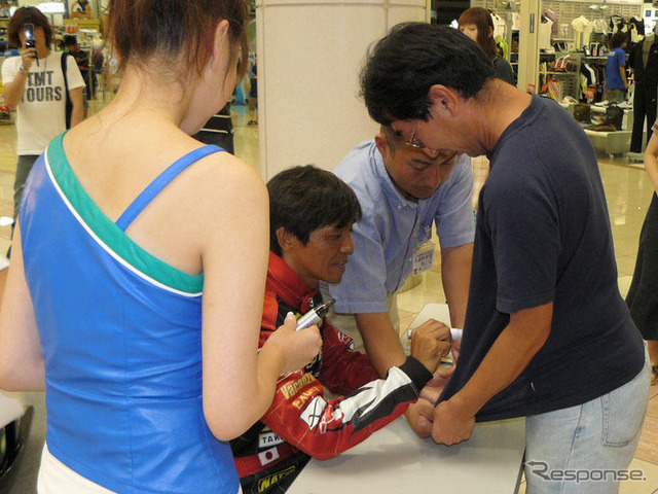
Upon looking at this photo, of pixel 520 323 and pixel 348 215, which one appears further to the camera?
pixel 348 215

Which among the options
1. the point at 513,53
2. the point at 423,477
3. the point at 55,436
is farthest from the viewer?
the point at 513,53

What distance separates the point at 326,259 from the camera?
1.71m

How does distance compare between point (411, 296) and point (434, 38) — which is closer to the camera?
point (434, 38)

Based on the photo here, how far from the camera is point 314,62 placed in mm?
3723

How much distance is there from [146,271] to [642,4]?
15.4 metres

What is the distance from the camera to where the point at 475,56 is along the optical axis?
1.26 meters

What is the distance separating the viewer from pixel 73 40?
13117 mm

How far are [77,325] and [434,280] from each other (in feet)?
14.2

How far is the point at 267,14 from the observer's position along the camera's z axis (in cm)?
373

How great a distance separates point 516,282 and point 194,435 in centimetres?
54

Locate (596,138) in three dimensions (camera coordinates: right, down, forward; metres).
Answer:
(3.81, -1.54, 10.38)

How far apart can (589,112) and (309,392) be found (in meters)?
10.8

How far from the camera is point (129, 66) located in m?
0.93

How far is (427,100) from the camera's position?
4.15 feet

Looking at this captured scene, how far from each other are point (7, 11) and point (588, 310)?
19.0 metres

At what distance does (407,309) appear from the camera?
4469mm

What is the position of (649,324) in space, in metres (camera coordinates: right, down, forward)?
(1.49, 0.36, 3.40)

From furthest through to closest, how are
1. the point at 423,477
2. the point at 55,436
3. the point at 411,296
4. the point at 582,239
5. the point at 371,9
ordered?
the point at 411,296 → the point at 371,9 → the point at 423,477 → the point at 582,239 → the point at 55,436

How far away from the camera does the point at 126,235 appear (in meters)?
0.85

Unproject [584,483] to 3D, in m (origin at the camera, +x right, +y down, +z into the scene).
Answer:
(0.47, 0.43, 1.34)

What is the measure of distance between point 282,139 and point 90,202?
3080mm

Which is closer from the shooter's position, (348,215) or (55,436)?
(55,436)
